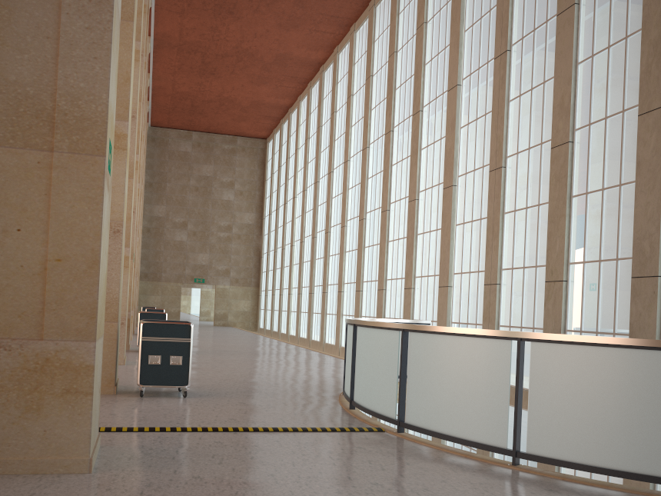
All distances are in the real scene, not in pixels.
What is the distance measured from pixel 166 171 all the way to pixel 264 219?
9631 millimetres

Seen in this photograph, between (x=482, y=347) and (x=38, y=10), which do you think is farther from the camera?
(x=482, y=347)

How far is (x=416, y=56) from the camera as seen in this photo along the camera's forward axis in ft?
92.3

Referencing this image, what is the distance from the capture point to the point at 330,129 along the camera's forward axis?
40.9 m

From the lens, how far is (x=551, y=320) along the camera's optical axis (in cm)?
1736

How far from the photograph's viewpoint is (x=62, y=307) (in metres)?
7.44

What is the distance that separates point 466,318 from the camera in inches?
875

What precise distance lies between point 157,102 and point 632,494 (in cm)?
5103

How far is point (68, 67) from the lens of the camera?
7.66 meters

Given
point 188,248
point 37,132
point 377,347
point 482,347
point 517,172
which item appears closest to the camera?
point 37,132

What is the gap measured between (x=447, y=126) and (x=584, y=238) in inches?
363

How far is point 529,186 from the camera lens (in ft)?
63.2

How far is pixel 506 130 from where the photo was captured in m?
20.7

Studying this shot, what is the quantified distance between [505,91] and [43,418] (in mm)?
17138

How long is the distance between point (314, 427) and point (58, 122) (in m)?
6.11

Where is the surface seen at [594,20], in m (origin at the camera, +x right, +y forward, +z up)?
(6.42, 17.02, 5.51)

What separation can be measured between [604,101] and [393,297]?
14.2 meters

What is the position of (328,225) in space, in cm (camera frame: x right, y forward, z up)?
(-11, 3970, 127)

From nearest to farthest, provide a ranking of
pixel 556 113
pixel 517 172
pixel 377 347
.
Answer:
pixel 377 347, pixel 556 113, pixel 517 172

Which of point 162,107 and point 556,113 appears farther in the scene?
point 162,107

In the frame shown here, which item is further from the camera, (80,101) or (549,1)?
(549,1)

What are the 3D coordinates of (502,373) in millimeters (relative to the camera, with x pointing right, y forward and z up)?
(2299, 9006, -1676)

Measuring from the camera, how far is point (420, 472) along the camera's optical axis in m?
8.13
